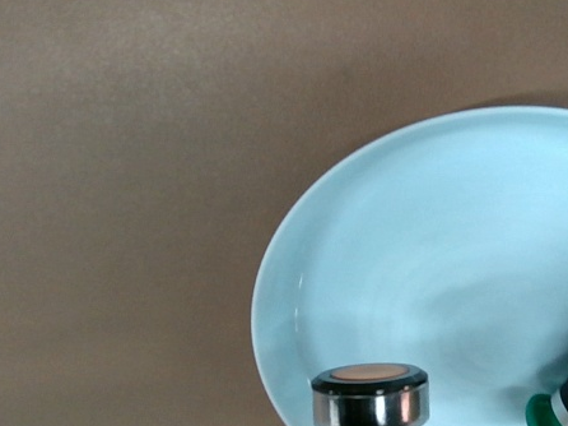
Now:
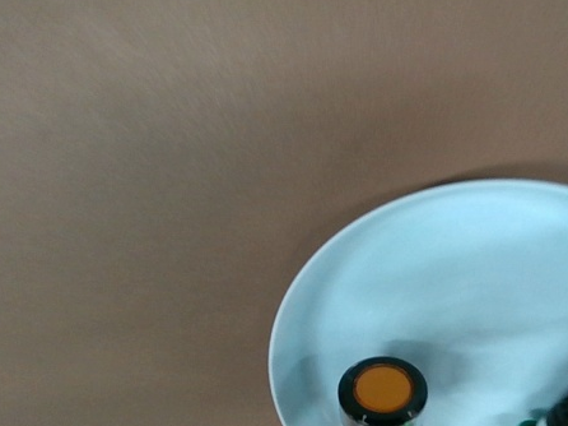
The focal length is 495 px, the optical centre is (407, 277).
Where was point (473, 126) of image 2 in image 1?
[476, 49]
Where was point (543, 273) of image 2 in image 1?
[558, 224]
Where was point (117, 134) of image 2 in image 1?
[71, 70]
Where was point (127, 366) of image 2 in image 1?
[103, 337]
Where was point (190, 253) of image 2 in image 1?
[161, 208]
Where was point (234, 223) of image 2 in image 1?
[208, 173]
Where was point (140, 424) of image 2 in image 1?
[121, 400]
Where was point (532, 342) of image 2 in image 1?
[546, 305]
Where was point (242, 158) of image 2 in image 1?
[213, 95]
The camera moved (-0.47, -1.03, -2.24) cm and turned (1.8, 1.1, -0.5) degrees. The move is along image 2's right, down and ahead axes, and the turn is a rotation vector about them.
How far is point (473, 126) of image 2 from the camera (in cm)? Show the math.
Match in image 1: (476, 49)
Lens distortion: small
Corrected for the turn = (476, 49) rotated by (-1.8, -1.1, 0.5) degrees = (467, 69)
Disparity in y = 69 - 126 = -57 px
Pixels from centre = 69 - 277 = -208 px
Depth = (focal length × move down - pixels from centre × move ahead) / disparity = (495 × (-1.03) - (-208) × (-2.24)) / (-57) = (-509.85 - 465.92) / (-57) = -975.77 / (-57) = 17.1 cm
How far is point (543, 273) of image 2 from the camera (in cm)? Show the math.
Match in image 1: (558, 224)
Lens distortion: small
Corrected for the turn = (558, 224) rotated by (-1.8, -1.1, 0.5) degrees = (548, 241)
Disparity in y = 241 - 273 = -32 px
Pixels from centre = 241 - 277 = -36 px
Depth = (focal length × move down - pixels from centre × move ahead) / disparity = (495 × (-1.03) - (-36) × (-2.24)) / (-32) = (-509.85 - 80.64) / (-32) = -590.49 / (-32) = 18.5 cm
